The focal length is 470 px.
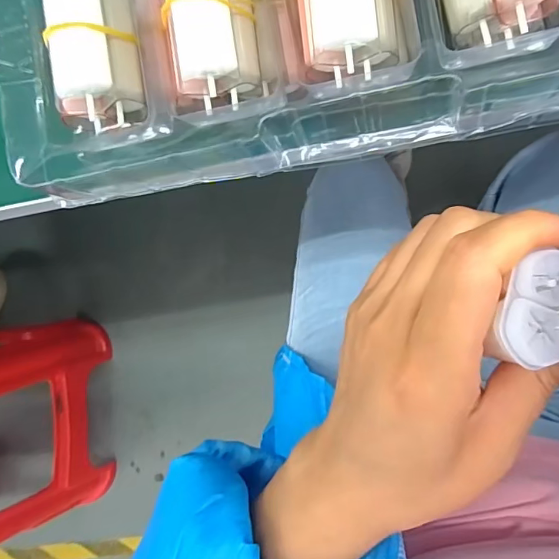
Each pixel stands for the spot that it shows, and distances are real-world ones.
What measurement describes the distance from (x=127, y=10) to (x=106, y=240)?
2.937ft

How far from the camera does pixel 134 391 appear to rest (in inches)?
39.13

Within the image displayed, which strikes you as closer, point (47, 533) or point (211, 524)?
point (211, 524)

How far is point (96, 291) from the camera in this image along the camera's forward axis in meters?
1.03

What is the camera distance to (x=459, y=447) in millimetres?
155

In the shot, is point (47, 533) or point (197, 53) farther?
point (47, 533)

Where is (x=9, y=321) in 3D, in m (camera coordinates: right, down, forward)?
(-0.545, 0.081, 1.010)

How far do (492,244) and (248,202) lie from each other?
0.88 m

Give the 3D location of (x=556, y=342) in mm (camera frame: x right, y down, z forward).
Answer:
(85, 19, 138)

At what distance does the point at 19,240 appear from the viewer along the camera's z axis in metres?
1.13

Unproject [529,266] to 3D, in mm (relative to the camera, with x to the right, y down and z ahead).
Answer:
(76, -4, 136)

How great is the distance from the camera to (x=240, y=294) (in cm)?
102.2

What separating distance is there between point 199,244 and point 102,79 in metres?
0.84

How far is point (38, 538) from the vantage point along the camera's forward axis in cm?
101.5

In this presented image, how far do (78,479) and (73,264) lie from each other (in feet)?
1.39

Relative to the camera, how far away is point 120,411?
3.209 ft

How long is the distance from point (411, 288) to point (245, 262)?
87.2 cm

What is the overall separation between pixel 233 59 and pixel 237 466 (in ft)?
0.71

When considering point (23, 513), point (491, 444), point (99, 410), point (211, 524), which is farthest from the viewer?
point (99, 410)

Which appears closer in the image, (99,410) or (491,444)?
(491,444)

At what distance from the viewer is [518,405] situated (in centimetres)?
15.7

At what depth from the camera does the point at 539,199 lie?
1.385ft

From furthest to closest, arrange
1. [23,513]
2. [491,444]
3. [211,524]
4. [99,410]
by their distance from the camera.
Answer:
[99,410]
[23,513]
[211,524]
[491,444]
